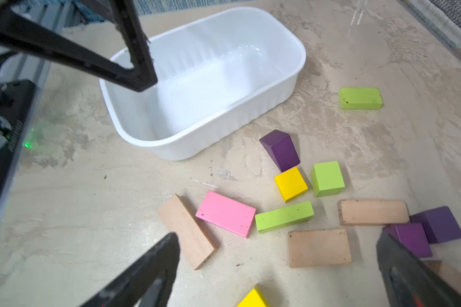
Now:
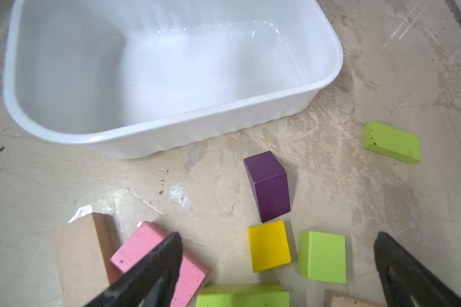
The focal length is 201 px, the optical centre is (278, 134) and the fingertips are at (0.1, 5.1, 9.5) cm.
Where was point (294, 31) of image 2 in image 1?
[268, 45]
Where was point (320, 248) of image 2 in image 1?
[323, 171]
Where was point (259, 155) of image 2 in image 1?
[269, 133]
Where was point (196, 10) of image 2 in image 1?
[198, 53]
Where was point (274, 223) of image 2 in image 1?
[290, 169]
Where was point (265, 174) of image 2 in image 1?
[276, 139]
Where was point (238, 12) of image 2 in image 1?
[226, 45]
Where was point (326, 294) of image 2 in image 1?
[338, 204]
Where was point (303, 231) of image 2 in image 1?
[311, 169]
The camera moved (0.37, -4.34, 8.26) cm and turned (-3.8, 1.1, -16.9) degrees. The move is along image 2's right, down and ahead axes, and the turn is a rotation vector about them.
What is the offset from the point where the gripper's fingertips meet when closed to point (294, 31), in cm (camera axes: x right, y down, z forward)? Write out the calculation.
Same point in image 1: (268, 45)
Lens distortion: small
With the camera's turn undone = (268, 45) rotated by (3.8, -1.1, 16.9) degrees = (293, 29)
Parallax in y = 29 - 31 = -2 px, too small to triangulate
Depth ≈ 24.2 cm
Right of the camera ≈ 1.9 cm
Down from the camera ≈ -11.5 cm
From the fingertips = (right, down, depth) - fingertips = (1.9, -11.5, 24.2) - (0.1, 5.1, 9.5) = (1.8, -16.6, 14.7) cm
Would the fingertips close on that exact spot? no
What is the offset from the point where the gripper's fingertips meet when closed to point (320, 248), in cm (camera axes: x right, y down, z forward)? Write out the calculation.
Same point in image 1: (323, 171)
Lens distortion: small
With the camera's turn undone = (323, 171) rotated by (3.8, -1.1, 16.9) degrees = (308, 168)
Parallax in y = 168 - 248 = -80 px
Pixels from centre = 168 - 134 = 34 px
Depth = (focal length · move down - pixels from centre · move ahead) / parallax = (201 · (-4.34) - 34 · 8.26) / (-80) = (-872.34 - 280.84) / (-80) = -1153.18 / (-80) = 14.4 cm
Right of the camera ≈ 3.0 cm
Down from the camera ≈ 7.6 cm
From the fingertips = (right, down, depth) - fingertips = (3.0, 7.6, 14.4) - (0.1, 5.1, 9.5) = (2.9, 2.5, 4.9) cm
Would the fingertips close on that exact spot? no
